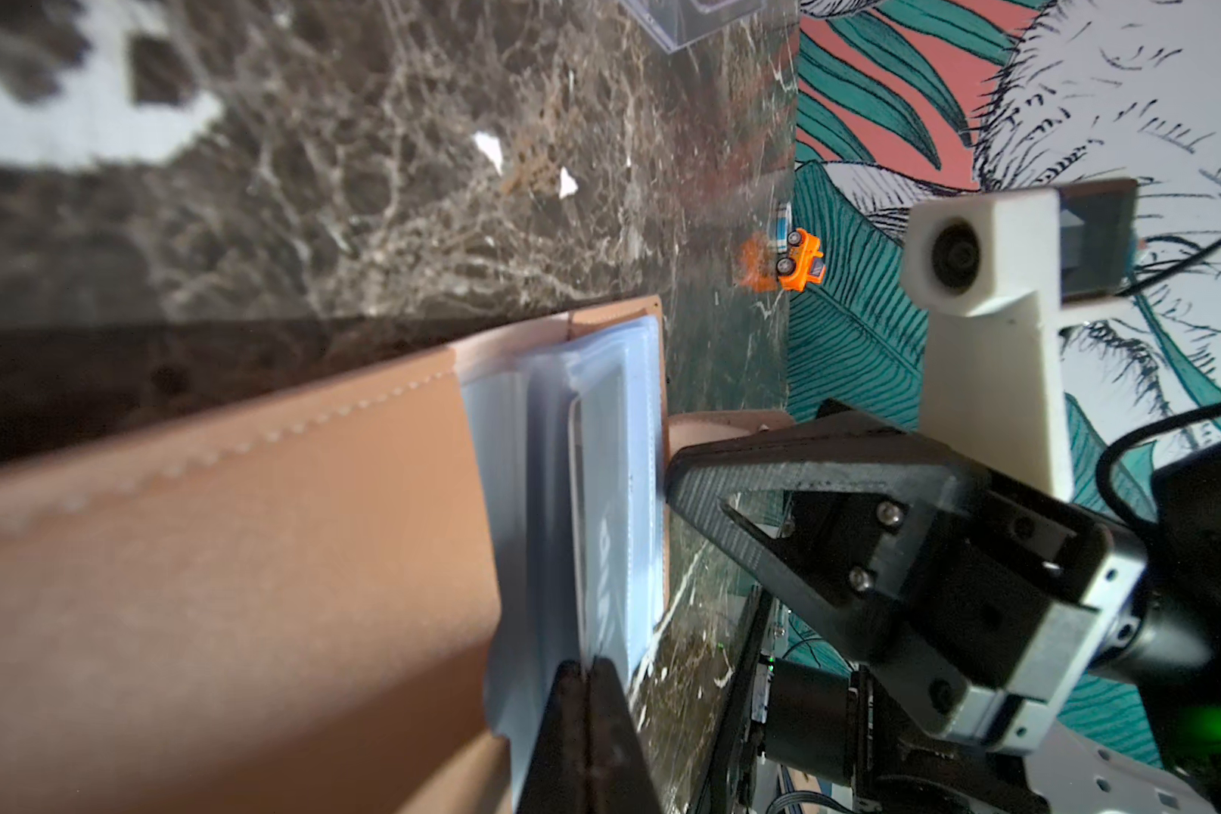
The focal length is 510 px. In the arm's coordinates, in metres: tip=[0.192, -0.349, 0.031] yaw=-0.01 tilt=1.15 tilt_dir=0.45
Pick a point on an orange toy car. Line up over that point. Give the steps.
Orange toy car: pixel (802, 264)
Where the gripper would land: (534, 669)
Error right in the image ≈ 0.378 m
Error up in the image ≈ 0.137 m
Image right, in the arm's axes = (cos(yaw), sin(yaw)) = (cos(-0.01), sin(-0.01)) = (1.000, -0.010)
Image up, in the arm's axes = (-sin(yaw), cos(yaw)) = (0.010, 1.000)
Move = error right × image right + error up × image up = 0.378 × (1.000, -0.010) + 0.137 × (0.010, 1.000) = (0.379, 0.133) m
Target = tip + move = (0.192, -0.349) + (0.379, 0.133) = (0.571, -0.216) m
Length of the move = √(0.379² + 0.133²) = 0.402 m
Already lined up (within 0.02 m)? 0.402 ≥ 0.02, so no
